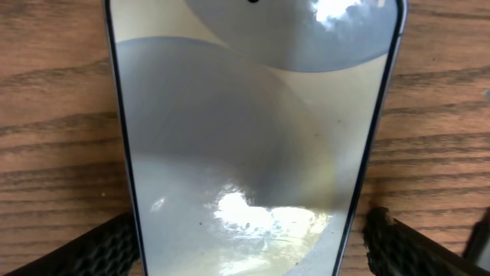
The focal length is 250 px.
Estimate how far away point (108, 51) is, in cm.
7.4
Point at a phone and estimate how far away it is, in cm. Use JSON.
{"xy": [253, 77], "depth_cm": 6.9}
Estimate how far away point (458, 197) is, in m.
0.091
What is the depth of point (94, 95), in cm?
7.9
